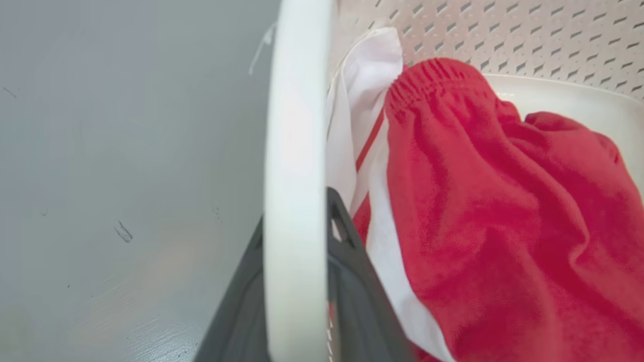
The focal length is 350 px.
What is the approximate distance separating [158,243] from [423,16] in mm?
190

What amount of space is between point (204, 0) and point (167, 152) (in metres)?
0.103

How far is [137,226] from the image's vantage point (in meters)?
0.199

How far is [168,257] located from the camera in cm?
20.0

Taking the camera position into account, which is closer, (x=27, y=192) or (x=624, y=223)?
(x=624, y=223)

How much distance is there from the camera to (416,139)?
12.7cm

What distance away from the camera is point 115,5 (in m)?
0.207

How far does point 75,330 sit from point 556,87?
1.072ft

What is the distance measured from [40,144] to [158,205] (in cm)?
8.1

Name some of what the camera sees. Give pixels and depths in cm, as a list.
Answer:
- white cloth [360,78]: 15.2 cm

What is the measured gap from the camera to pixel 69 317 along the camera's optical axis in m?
0.187

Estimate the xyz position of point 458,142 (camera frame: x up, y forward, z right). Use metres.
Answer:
(0.013, 0.124, 0.047)

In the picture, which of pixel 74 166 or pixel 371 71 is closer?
pixel 371 71

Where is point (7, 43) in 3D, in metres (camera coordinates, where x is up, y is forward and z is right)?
(0.086, 0.193, -0.196)

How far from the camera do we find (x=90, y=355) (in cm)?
18.8

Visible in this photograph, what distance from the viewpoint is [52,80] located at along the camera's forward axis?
196mm

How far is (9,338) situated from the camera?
18.0cm
